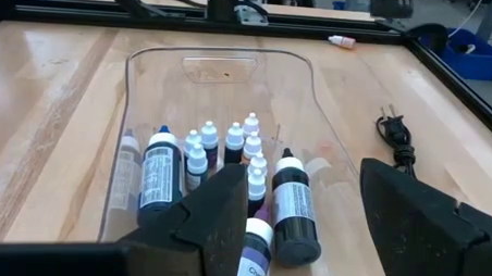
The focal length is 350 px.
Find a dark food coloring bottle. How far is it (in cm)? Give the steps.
Pixel: (297, 247)
Endpoints: (274, 208), (313, 206)
Size in the image = √((313 − 274)² + (208 − 206)²) = 39 px
Physical size ≈ 3.0 cm
Distance = focal length × physical size ÷ size in the image = 350 × 3.0 ÷ 39 = 26.9 cm
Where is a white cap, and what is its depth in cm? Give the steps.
Pixel: (234, 135)
Endpoints: (234, 123), (234, 150)
Size in the image = 150 − 123 = 27 px
Physical size ≈ 2.6 cm
Distance = focal length × physical size ÷ size in the image = 350 × 2.6 ÷ 27 = 33.7 cm
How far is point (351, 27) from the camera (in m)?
0.703
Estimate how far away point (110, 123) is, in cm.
38.5
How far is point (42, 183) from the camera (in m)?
0.306
